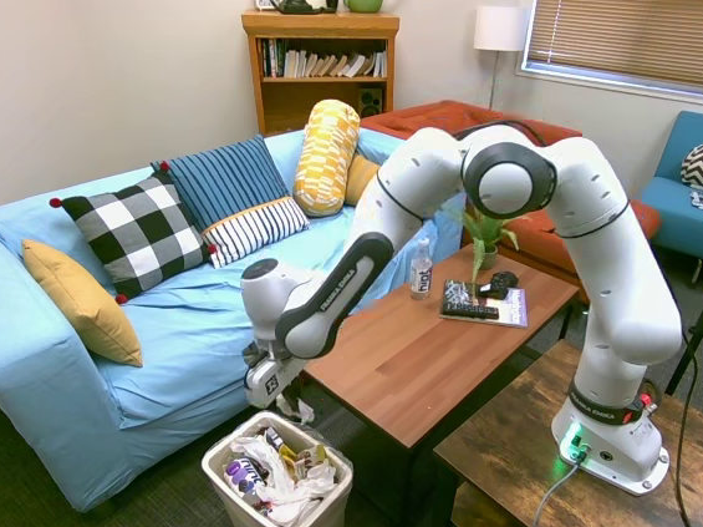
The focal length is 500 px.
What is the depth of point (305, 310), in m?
0.785
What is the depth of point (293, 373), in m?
0.986
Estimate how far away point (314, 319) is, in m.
0.785
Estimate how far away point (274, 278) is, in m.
0.851
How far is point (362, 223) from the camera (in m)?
0.756
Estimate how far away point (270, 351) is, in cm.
92.0
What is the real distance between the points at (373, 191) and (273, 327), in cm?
31.3
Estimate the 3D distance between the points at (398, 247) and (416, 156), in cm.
13.7
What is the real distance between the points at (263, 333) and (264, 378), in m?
0.083
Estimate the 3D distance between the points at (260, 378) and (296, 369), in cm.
10.3
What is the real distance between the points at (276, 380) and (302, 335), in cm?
19.7
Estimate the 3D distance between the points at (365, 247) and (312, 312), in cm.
13.4
